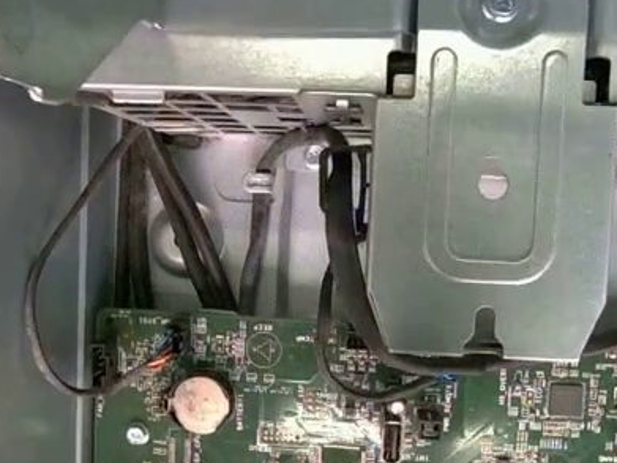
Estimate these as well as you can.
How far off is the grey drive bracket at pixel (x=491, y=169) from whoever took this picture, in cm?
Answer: 12.6
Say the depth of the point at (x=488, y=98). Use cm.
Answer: 12.6
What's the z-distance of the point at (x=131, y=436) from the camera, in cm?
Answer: 21.8
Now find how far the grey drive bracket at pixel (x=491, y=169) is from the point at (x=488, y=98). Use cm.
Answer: 1.4
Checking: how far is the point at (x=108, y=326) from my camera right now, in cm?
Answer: 21.9
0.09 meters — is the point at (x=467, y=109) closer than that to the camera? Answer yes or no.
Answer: No.
